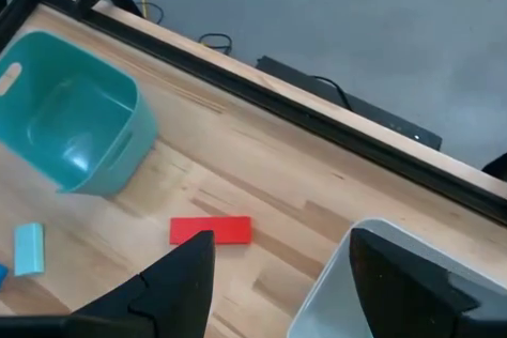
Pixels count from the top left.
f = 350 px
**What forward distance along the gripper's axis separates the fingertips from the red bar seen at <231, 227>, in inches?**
roughly 9.5 in

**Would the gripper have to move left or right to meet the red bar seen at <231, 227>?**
left

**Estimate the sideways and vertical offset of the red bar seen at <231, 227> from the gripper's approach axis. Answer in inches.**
1.4 in to the left, then 4.8 in down

